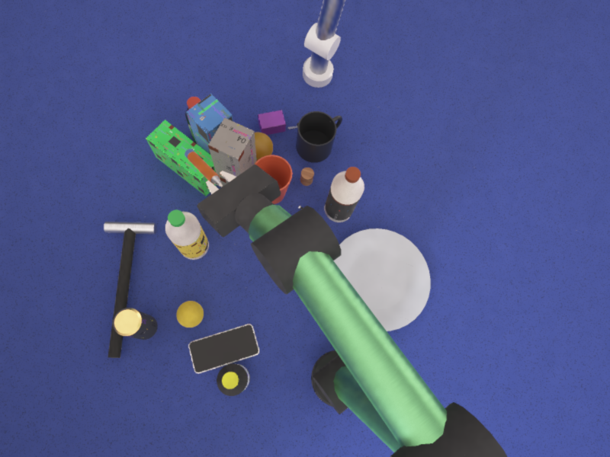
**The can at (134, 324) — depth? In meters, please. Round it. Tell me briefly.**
Depth: 0.86 meters.

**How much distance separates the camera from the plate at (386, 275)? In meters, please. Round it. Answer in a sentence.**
Its depth is about 1.05 meters.

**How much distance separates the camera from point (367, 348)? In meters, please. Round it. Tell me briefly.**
Depth: 0.54 meters.

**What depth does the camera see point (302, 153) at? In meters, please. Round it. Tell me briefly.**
Estimated at 1.10 meters.

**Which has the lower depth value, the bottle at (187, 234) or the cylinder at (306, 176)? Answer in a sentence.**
The bottle is nearer the lens.

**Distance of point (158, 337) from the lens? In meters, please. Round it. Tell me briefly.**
0.98 meters, roughly.

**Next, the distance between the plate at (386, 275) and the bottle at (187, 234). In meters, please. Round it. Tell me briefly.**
0.46 meters or so.

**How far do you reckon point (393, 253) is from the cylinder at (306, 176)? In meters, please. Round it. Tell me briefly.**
roughly 0.27 meters

